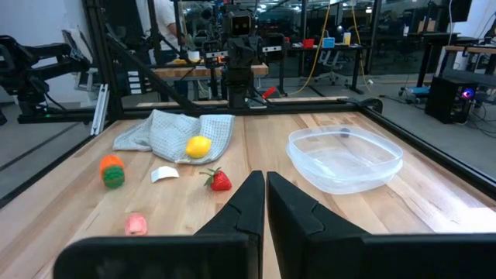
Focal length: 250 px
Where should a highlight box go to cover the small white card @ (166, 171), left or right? left
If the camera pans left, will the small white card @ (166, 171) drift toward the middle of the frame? yes
